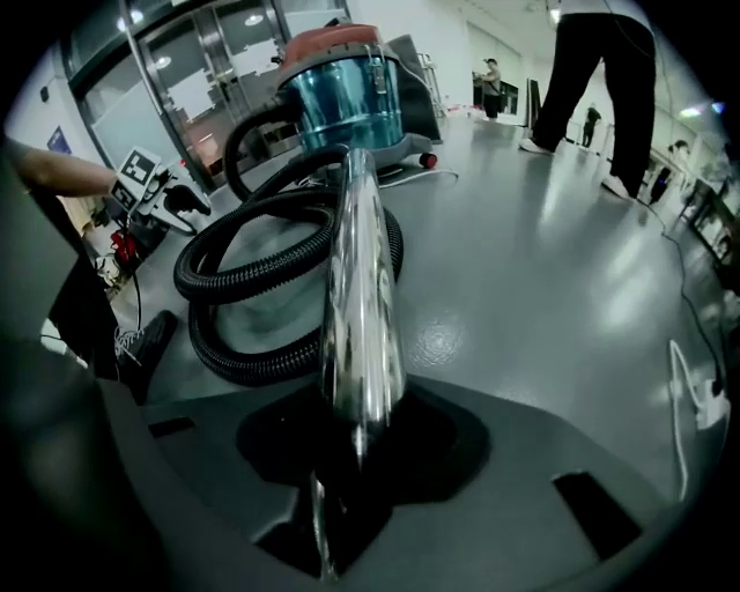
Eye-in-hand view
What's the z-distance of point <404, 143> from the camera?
~39.3 centimetres

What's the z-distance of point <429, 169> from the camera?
~45.8 centimetres

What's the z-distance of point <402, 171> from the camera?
~47.2 centimetres

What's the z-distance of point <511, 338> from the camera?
~16.0 centimetres

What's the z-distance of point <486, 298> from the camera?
~19.5 centimetres

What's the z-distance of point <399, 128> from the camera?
~36.4 centimetres

